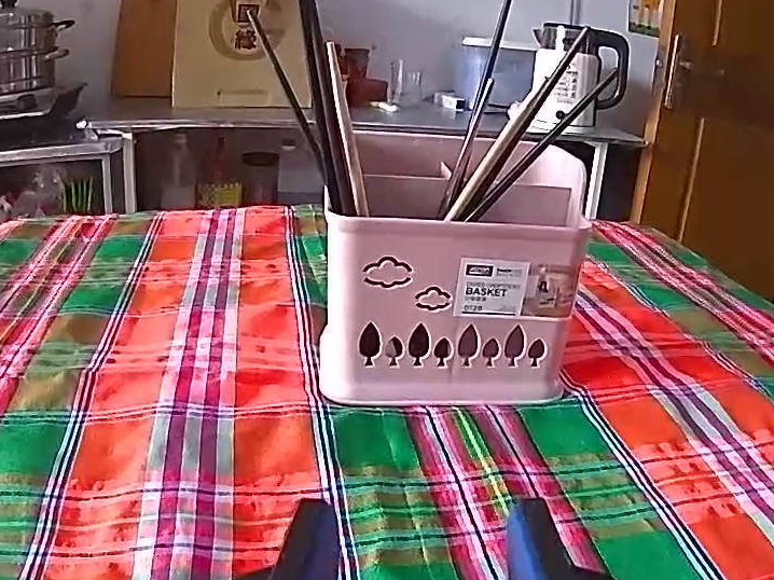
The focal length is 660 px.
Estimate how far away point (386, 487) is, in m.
0.311
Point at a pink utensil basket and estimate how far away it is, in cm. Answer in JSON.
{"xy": [438, 314], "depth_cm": 36.5}
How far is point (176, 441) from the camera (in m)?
0.319
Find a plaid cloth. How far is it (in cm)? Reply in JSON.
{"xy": [97, 430], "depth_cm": 31.9}
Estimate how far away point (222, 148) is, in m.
1.492
